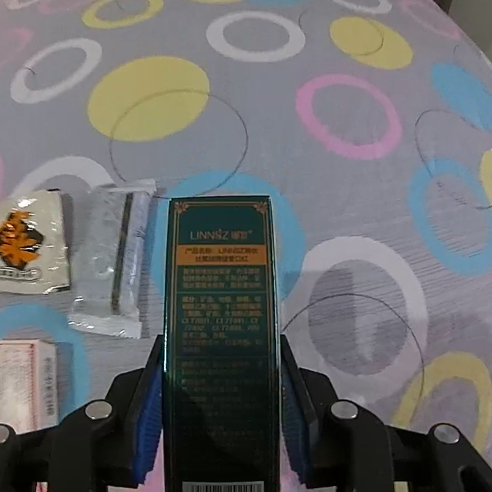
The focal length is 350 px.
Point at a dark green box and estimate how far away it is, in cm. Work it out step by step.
Position in the image: (224, 351)
Endpoints: (163, 371), (280, 371)
Size in the image = 280 - 163 = 117 px
True size ~ 3.5 cm
Distance from the camera = focal length * true size / size in the image = 350 * 3.5 / 117 = 10.5 cm
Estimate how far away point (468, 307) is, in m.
0.211
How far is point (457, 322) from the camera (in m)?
0.207
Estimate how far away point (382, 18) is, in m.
0.339
